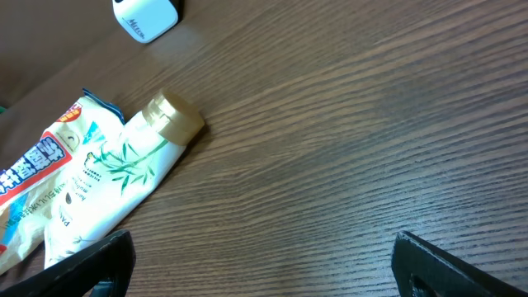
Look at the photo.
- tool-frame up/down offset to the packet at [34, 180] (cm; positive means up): -8.1
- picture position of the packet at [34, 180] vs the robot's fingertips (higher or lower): higher
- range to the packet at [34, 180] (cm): 28.8
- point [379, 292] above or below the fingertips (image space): below
